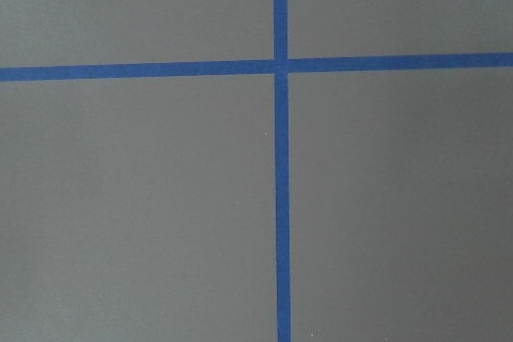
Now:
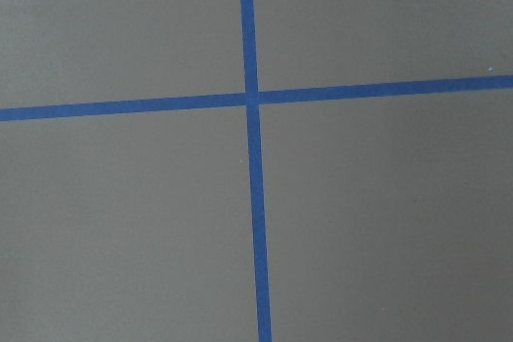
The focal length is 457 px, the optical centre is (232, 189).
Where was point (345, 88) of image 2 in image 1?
[382, 58]
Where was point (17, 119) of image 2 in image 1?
[28, 80]
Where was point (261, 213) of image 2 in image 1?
[285, 190]
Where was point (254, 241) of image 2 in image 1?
[277, 220]
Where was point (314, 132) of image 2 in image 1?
[347, 105]
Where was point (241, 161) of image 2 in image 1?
[267, 133]
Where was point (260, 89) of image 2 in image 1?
[290, 56]
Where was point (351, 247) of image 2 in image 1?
[379, 230]
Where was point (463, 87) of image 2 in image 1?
[510, 62]
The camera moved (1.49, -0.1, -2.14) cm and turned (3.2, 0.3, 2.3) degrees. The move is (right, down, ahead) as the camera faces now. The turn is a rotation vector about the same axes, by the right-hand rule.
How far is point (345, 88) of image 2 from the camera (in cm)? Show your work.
Same point in image 1: (382, 58)
Lens distortion: small
With the camera's turn undone = (382, 58) rotated by (-3.2, -0.3, -2.3) degrees = (372, 80)
Shift in x = 372 - 345 = 27 px
Pixels from centre = 372 - 232 = 140 px
Depth = (focal length × move right - pixels from centre × move ahead) / shift = (457 × 1.49 - 140 × (-2.14)) / 27 = (680.93 - (-299.6)) / 27 = 980.53 / 27 = 36.3 cm
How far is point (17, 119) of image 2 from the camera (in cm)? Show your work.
Same point in image 1: (28, 80)
Lens distortion: small
With the camera's turn undone = (28, 80) rotated by (-3.2, -0.3, -2.3) degrees = (24, 115)
Shift in x = 24 - 17 = 7 px, too small to triangulate
Estimated depth ≈ 37.0 cm
